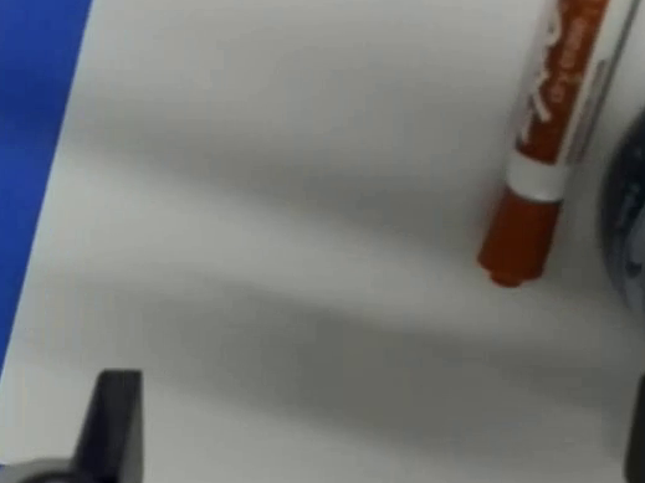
Locate a marker with one point.
[577, 62]
Report the depth value at pixel [546, 389]. Reply in plain English.
Close to 11.6 inches.
